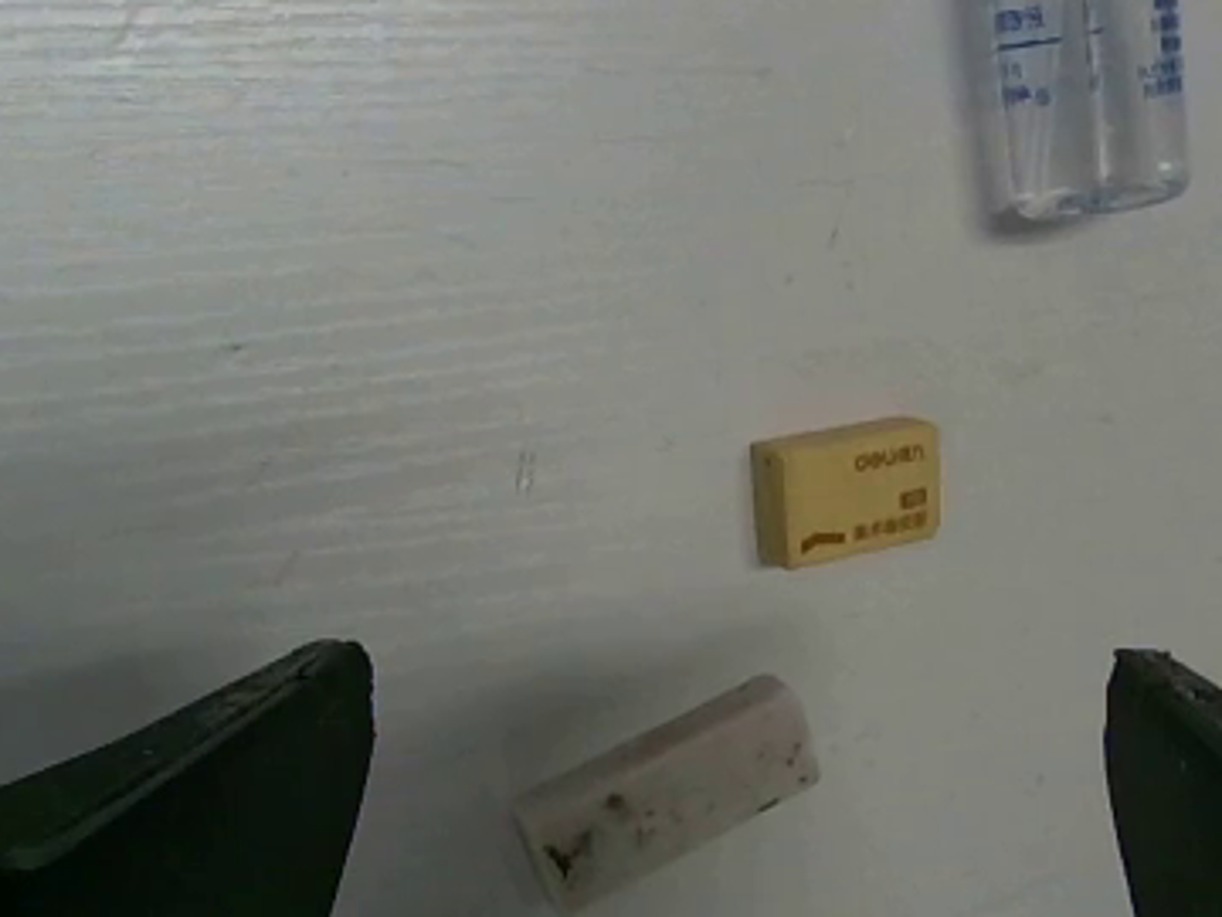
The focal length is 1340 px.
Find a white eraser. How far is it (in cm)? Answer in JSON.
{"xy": [731, 759], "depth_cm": 24.0}
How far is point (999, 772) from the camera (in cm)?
28.5
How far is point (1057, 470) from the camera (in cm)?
27.5
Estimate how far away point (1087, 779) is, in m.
0.299
